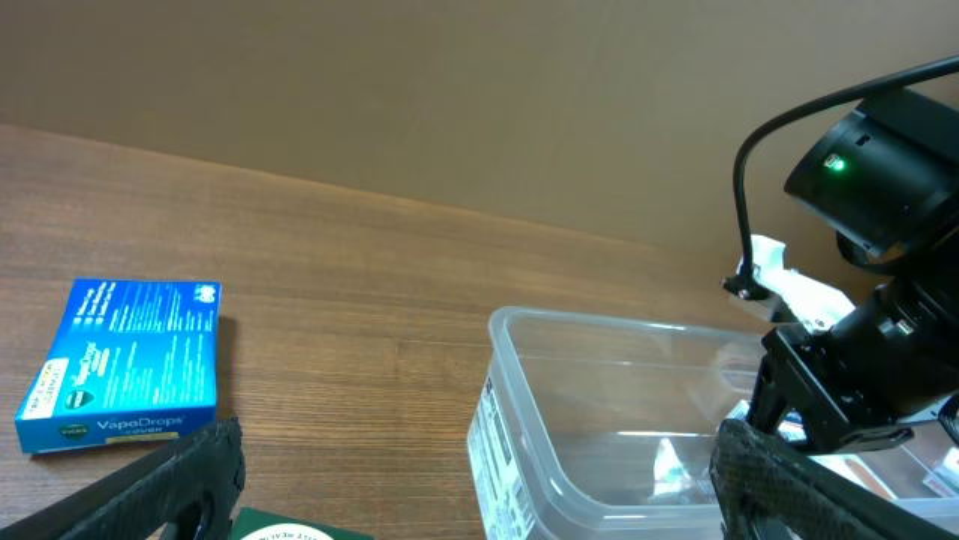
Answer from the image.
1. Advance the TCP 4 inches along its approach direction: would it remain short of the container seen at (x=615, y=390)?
yes
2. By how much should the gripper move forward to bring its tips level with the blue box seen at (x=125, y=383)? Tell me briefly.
Approximately 4.9 inches.
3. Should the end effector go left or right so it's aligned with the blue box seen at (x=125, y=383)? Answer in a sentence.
I'd say left.
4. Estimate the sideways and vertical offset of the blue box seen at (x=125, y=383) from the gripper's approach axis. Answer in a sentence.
To line the gripper up with the blue box seen at (x=125, y=383) in its own frame, it should move 7.2 inches left and 3.5 inches down.
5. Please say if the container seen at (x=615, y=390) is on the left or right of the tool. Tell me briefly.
From what I can see, right.
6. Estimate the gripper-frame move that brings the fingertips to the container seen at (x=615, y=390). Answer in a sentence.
You'd move 3.6 inches right, 5.7 inches down and 7.4 inches forward.
